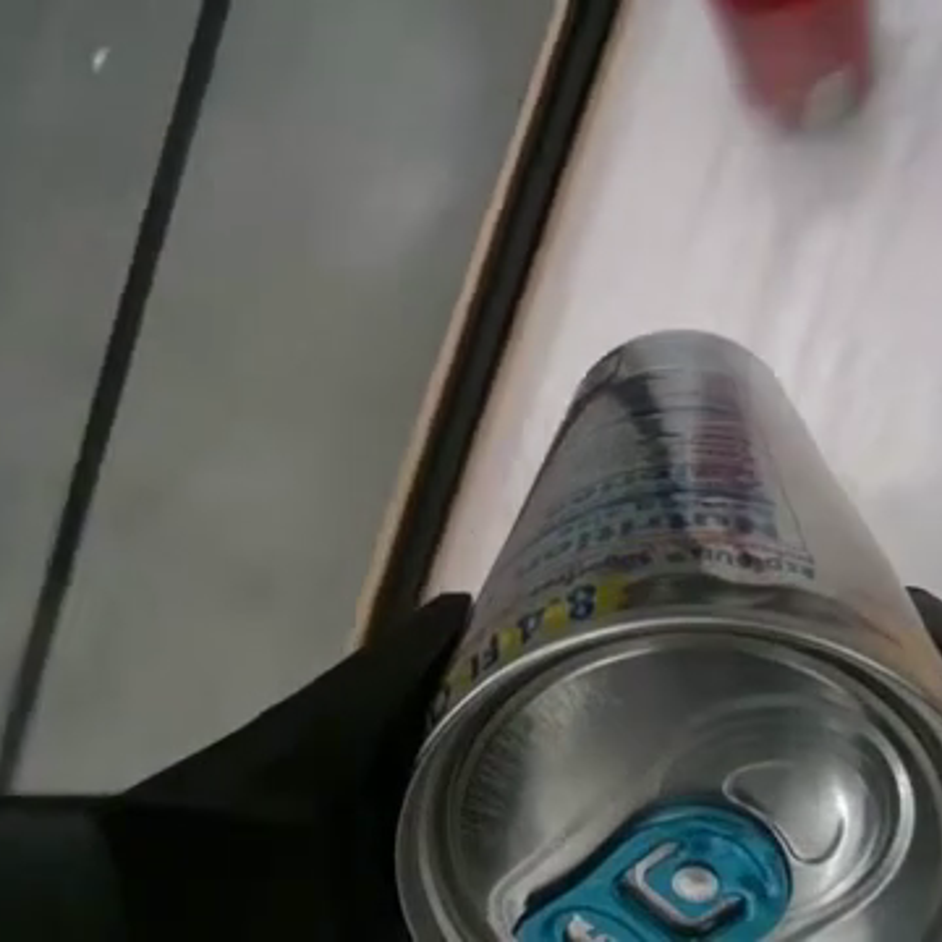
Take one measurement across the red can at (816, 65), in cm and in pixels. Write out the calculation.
True span ≈ 6.0 cm
Endpoints: (733, 65), (872, 65)
Apparent span = 872 - 733 = 139 px
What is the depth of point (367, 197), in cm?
146.3
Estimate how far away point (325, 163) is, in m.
1.498
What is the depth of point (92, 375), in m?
1.661
